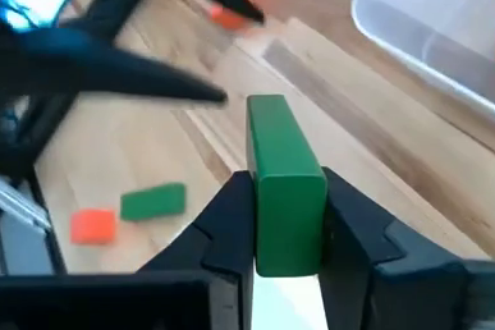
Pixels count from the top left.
[INFO] breadth of the green block: 15 mm.
[INFO] depth of the green block: 84 mm.
